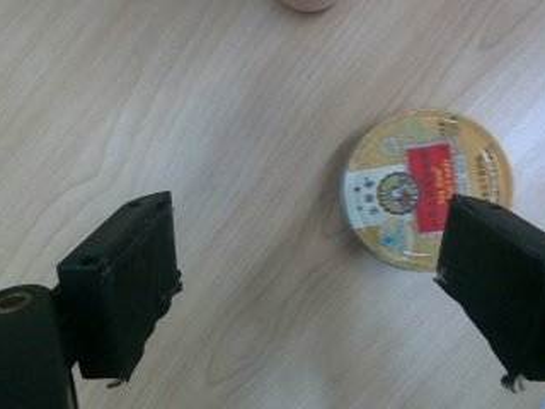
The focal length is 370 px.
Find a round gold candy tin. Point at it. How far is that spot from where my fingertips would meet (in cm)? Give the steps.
Where the fingertips would meet: pixel (305, 229), depth: about 11.4 cm
Round gold candy tin: pixel (428, 157), depth: about 15.8 cm
Forward = object depth - fingertip depth = 15.8 - 11.4 = 4.4 cm
Right of the fingertips: about 5.6 cm
Down from the fingertips: about -2.8 cm
Distance = sqrt(forward^2 + right^2 + down^2) = sqrt(4.4^2 + 5.6^2 + (-2.8)^2) = 7.7 cm
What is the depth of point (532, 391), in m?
0.172
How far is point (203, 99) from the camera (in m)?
0.196
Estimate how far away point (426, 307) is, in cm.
17.9
